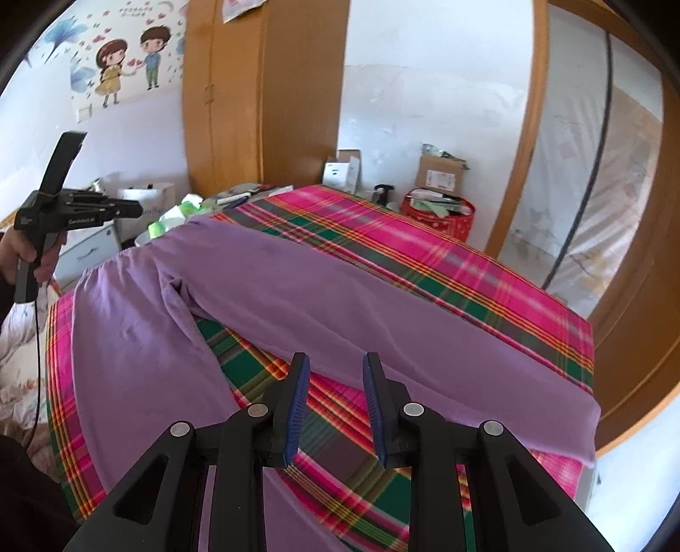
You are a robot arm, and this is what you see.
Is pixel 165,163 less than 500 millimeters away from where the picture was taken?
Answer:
no
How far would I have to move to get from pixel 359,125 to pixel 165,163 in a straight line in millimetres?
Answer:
about 1246 millimeters
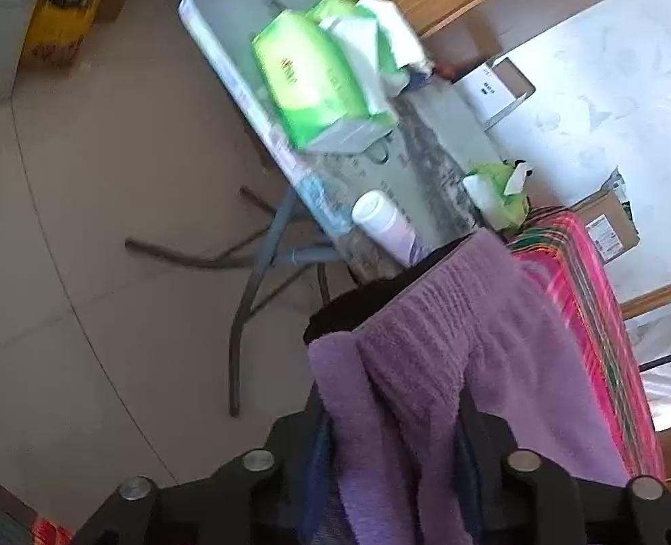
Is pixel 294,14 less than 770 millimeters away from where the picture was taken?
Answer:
yes
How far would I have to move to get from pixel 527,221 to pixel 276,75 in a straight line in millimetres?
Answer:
about 412 millimeters
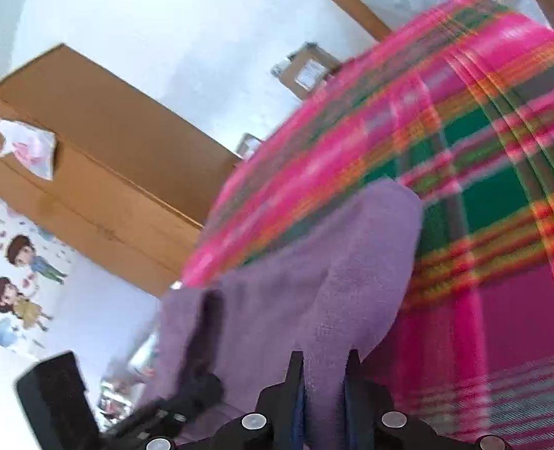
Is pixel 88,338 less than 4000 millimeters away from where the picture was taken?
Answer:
yes
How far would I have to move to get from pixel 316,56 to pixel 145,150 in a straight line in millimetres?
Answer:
about 853 millimeters
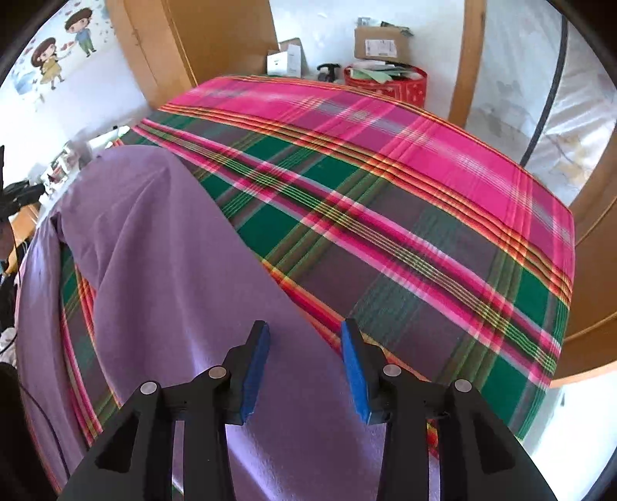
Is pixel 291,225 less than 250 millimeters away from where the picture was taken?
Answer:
yes
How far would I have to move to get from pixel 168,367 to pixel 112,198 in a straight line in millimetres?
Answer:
about 236 millimeters
